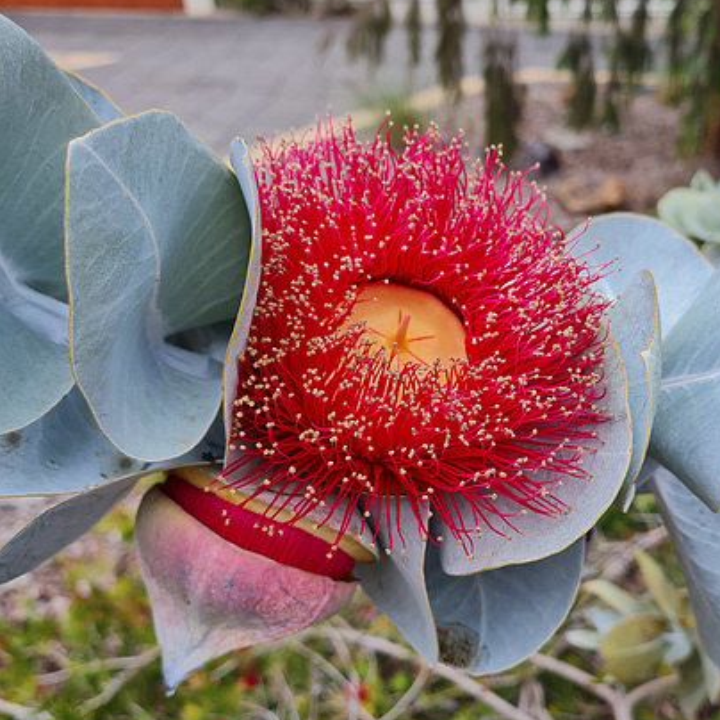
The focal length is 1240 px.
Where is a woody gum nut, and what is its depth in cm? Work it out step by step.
Position in the image: (220, 590)
Edge pixels: (138, 558), (327, 617)
Apparent size = √((327 - 138)² + (617 - 558)²) = 198 px
Physical size ≈ 4.9 cm
Distance = focal length · physical size / apparent size = 1240 · 4.9 / 198 = 30.7 cm
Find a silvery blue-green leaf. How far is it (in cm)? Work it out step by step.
Position in the image: (152, 278)
Edge pixels: (152, 460), (155, 111)
Apparent size = √((155 - 152)² + (460 - 111)²) = 349 px
Physical size ≈ 8.0 cm
Distance = focal length · physical size / apparent size = 1240 · 8.0 / 349 = 28.4 cm
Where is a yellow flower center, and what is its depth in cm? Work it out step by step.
Position in the image: (409, 325)
Edge pixels: (357, 298), (464, 353)
Apparent size = √((464 - 357)² + (353 - 298)²) = 120 px
Physical size ≈ 3.3 cm
Distance = focal length · physical size / apparent size = 1240 · 3.3 / 120 = 34.1 cm
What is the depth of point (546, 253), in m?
0.335
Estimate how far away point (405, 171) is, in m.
0.346
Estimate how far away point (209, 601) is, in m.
0.302
